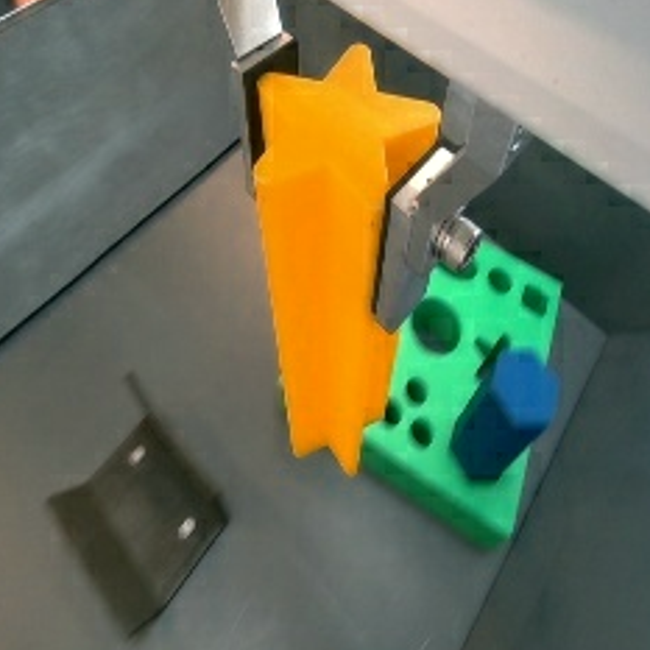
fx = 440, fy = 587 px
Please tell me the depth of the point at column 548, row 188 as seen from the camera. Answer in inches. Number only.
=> 19.7
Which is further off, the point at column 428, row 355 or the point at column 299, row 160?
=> point at column 428, row 355
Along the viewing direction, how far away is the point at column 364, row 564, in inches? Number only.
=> 15.9
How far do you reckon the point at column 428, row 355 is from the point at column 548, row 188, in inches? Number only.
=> 8.5
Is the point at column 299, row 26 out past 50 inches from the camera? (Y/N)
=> N
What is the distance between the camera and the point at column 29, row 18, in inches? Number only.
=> 18.4
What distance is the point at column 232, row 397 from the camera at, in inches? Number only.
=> 18.2
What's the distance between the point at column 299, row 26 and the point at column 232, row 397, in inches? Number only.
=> 16.7
